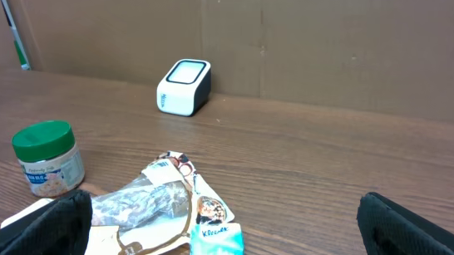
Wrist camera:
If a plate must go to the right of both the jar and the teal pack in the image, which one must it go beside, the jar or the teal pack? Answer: The teal pack.
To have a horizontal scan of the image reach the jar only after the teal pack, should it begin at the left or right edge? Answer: Right.
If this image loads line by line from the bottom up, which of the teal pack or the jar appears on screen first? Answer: The teal pack.
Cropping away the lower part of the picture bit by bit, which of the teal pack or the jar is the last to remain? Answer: The jar.
